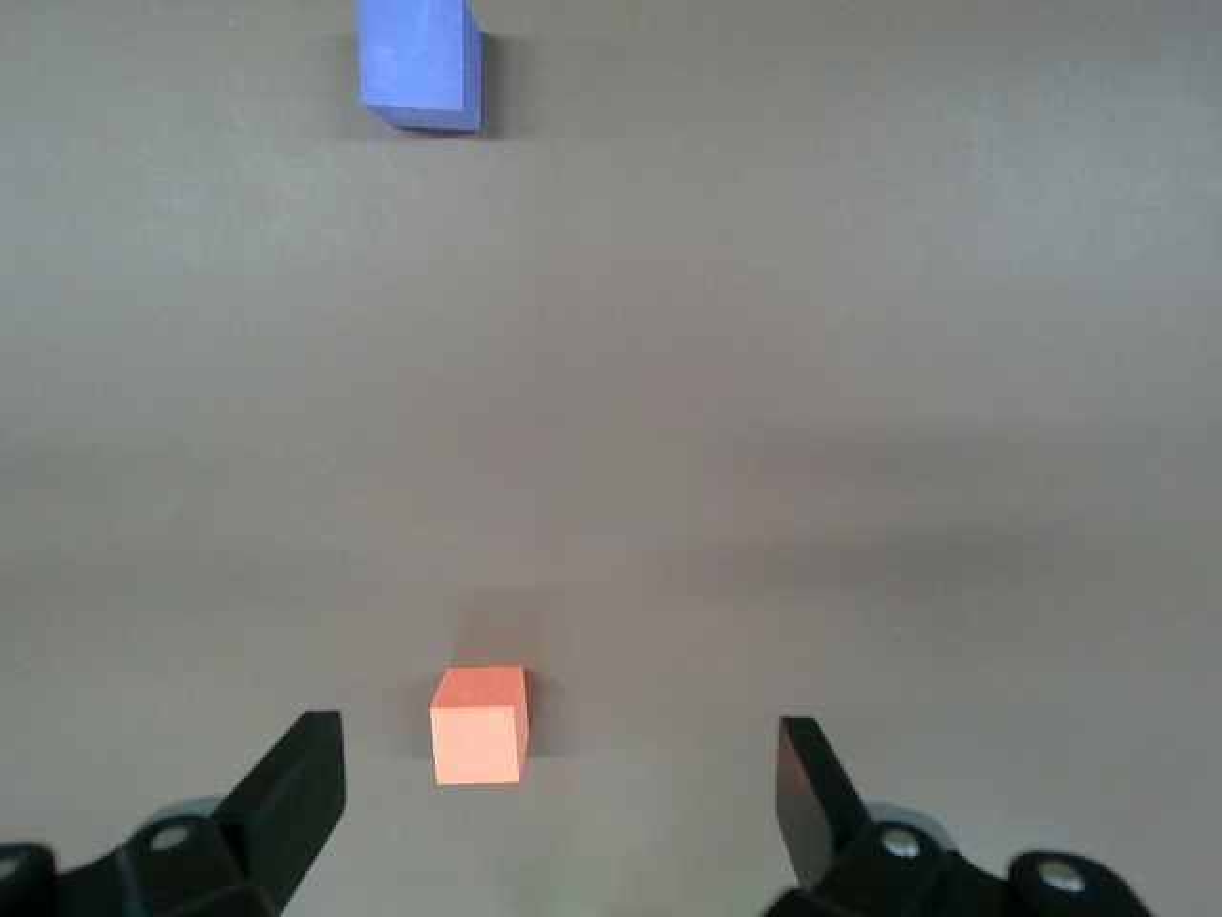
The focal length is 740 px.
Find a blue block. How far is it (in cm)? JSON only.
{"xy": [422, 62], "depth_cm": 41.6}
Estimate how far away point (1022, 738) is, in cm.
59.0
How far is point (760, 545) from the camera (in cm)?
54.8
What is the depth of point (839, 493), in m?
0.540
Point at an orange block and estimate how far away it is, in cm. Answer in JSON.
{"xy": [478, 711], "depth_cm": 51.9}
